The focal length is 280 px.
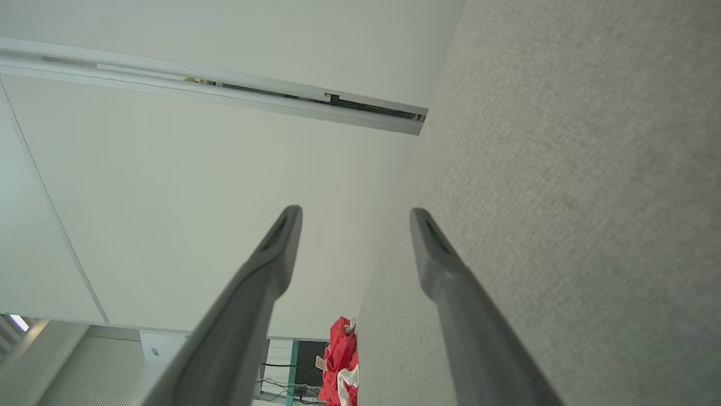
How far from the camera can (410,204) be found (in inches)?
14.22

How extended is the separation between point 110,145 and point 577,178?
922mm

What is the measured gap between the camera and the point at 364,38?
0.57 metres

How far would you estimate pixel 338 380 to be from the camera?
20.90 inches

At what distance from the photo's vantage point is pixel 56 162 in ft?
2.25

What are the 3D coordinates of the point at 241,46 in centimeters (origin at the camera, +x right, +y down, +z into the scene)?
(-24.8, -32.3, 57.3)

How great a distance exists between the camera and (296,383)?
2.02 metres

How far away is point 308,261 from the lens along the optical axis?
945 mm

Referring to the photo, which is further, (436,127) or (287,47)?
(287,47)

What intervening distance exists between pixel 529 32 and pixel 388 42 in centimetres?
45.9

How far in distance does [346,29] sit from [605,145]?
564 millimetres

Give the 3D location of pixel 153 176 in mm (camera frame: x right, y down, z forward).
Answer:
(-555, -62, 730)

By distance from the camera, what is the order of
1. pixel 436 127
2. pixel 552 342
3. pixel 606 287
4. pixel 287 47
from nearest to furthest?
pixel 606 287 → pixel 552 342 → pixel 436 127 → pixel 287 47

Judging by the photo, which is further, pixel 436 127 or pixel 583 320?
pixel 436 127

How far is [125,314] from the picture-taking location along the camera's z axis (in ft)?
3.46

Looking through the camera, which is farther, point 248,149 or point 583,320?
point 248,149

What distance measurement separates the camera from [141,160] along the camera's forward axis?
0.70 meters

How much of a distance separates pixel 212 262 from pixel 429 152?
0.87m

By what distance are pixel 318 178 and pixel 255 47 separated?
0.34m

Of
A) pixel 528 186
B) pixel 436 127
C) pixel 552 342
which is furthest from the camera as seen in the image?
pixel 436 127

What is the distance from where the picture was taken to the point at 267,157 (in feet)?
2.35

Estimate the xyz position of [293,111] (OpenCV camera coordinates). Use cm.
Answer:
(-15.7, -20.9, 65.4)
